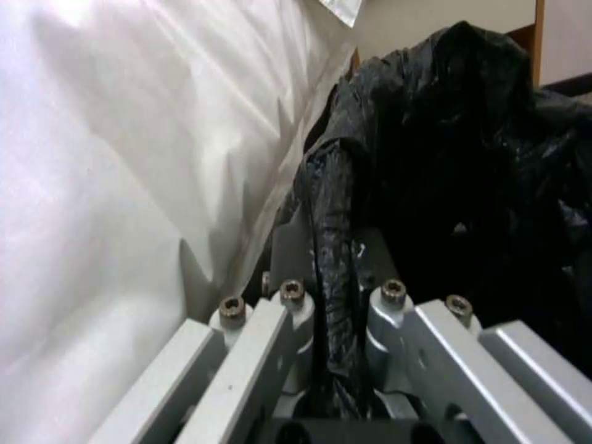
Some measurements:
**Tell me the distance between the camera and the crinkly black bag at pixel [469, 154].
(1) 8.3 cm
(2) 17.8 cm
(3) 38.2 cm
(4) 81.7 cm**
2

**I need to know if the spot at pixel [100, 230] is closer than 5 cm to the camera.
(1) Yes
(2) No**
2

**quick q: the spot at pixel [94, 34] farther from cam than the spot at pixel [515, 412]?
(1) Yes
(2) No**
1

